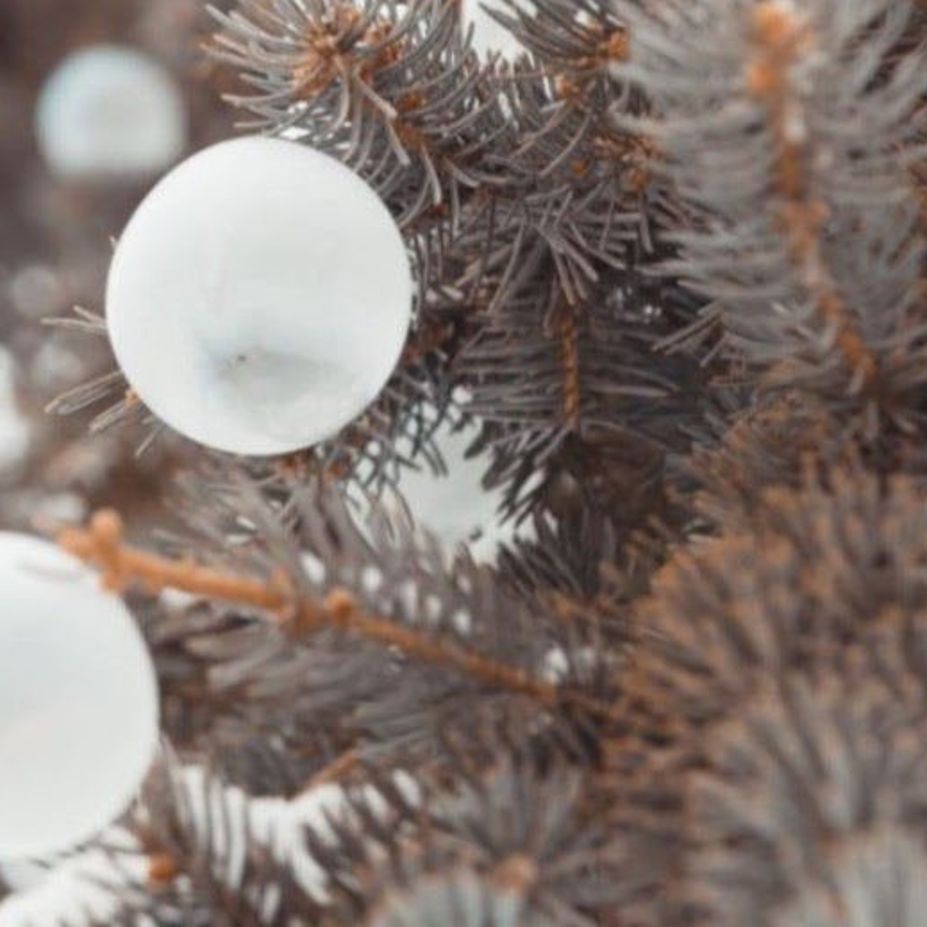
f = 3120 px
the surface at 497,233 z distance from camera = 0.71 m
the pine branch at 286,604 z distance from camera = 0.60 m
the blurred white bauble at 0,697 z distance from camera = 0.61 m
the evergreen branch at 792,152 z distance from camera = 0.58 m
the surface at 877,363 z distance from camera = 0.61 m
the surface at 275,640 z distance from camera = 0.61 m
